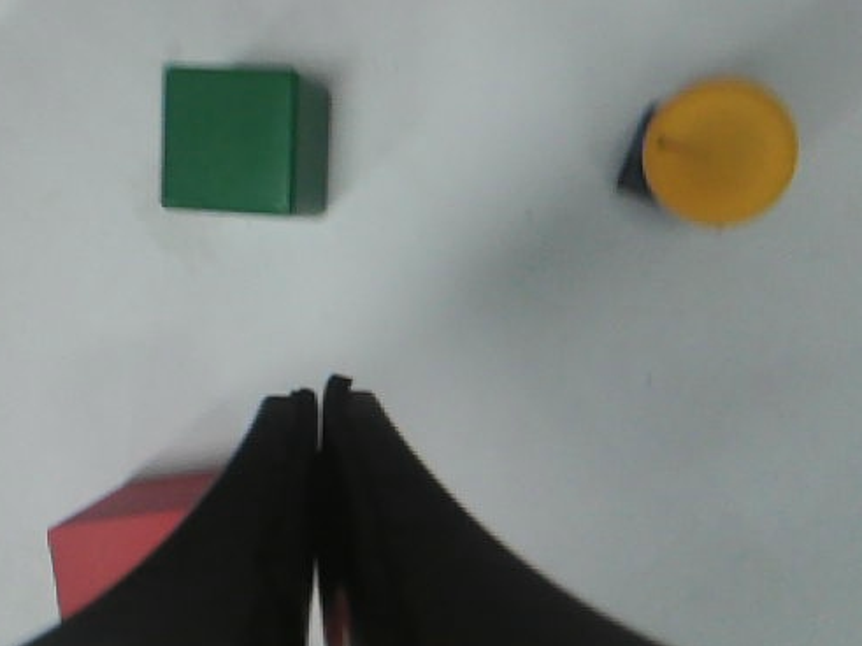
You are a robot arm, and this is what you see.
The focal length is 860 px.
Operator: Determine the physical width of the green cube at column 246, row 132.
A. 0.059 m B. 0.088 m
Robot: A
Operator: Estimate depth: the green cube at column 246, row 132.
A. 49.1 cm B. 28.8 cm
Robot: B
